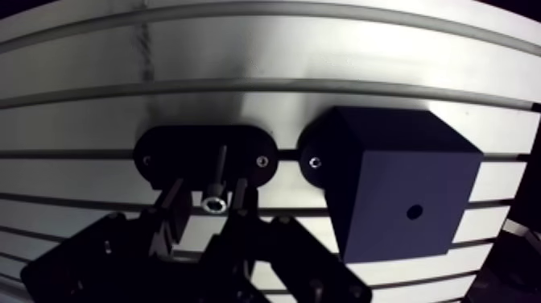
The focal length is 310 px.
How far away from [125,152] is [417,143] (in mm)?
205

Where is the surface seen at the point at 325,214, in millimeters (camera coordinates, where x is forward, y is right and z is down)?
(246, 47, 45)

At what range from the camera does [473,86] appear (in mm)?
191

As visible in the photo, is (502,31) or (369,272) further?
(369,272)

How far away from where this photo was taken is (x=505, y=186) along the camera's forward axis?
0.758 feet

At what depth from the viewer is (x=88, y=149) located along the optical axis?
22.5cm

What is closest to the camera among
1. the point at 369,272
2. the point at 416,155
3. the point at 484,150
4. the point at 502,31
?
the point at 416,155

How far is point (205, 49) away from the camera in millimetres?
186

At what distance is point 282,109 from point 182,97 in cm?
6.8

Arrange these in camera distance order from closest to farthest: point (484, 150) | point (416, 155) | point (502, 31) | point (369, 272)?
point (416, 155), point (502, 31), point (484, 150), point (369, 272)

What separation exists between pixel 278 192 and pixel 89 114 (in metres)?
0.16

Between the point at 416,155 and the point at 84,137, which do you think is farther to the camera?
the point at 84,137

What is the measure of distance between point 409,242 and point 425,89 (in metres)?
0.11

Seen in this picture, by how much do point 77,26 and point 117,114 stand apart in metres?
0.07

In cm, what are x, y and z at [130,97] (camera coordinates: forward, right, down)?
(19.9, -9.6, -4.4)

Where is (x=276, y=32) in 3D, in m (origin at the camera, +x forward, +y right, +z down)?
(0.181, 0.006, -0.079)

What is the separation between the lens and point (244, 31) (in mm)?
180

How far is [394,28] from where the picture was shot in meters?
0.18

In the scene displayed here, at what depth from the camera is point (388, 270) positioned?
0.27m

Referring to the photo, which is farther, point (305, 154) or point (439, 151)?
point (305, 154)

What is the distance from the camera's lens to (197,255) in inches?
10.69

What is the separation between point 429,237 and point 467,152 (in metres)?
0.06

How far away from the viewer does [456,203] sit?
0.15m
